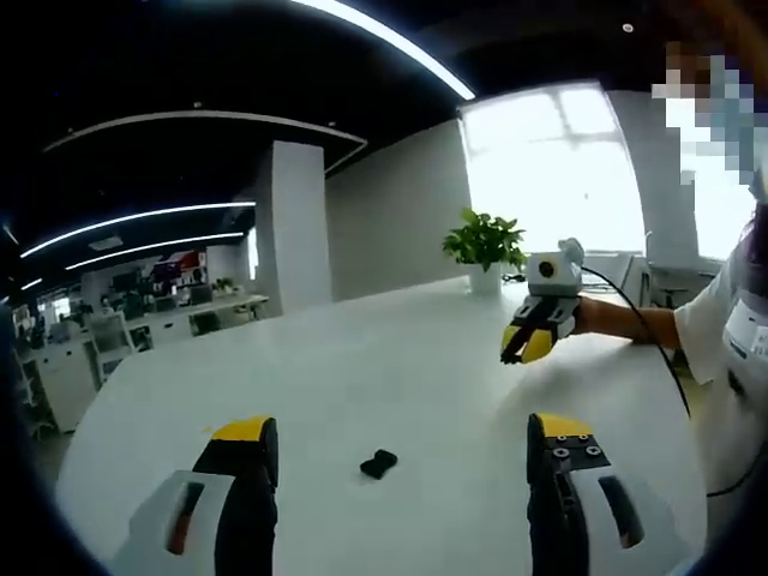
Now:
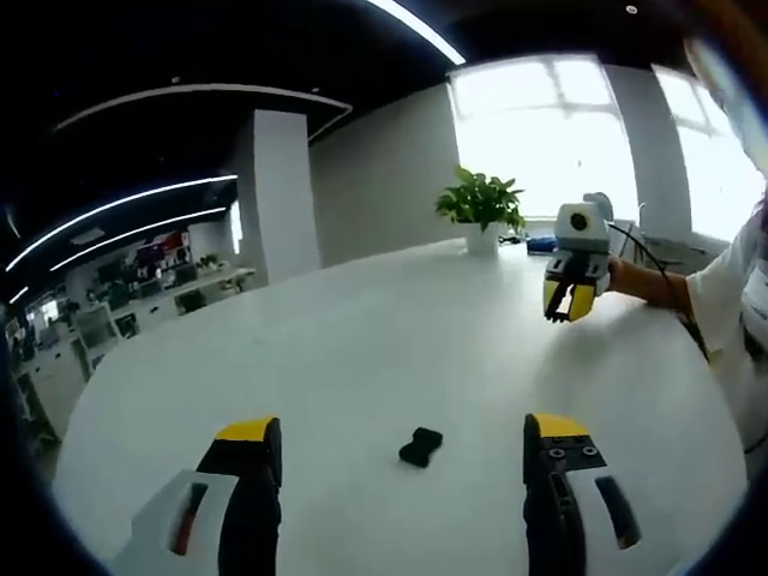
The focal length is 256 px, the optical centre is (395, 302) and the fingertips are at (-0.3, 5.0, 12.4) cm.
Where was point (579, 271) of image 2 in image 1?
[543, 316]
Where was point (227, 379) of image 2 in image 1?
[233, 396]
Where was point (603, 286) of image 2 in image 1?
[566, 329]
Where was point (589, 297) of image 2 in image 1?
[547, 340]
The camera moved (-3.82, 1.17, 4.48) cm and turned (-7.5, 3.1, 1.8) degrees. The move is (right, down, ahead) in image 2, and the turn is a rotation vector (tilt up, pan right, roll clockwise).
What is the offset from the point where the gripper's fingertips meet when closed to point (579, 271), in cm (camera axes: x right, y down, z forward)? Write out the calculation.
Same point in image 1: (543, 316)
Lens distortion: too large to triangulate
Estimated depth ≈ 23.9 cm
Right of the camera ≈ 21.3 cm
Down from the camera ≈ -3.6 cm
From the fingertips = (right, down, depth) - fingertips = (21.3, -3.6, 23.9) - (-0.3, 5.0, 12.4) = (21.6, -8.6, 11.5) cm
Between the fingers? no
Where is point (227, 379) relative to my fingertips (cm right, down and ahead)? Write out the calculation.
Same point in image 1: (233, 396)
Lens distortion: too large to triangulate
Estimated depth ≈ 26.2 cm
Right of the camera ≈ -21.3 cm
Down from the camera ≈ 9.7 cm
From the fingertips = (right, down, depth) - fingertips = (-21.3, 9.7, 26.2) - (-0.3, 5.0, 12.4) = (-21.0, 4.7, 13.8) cm
Between the fingers? no
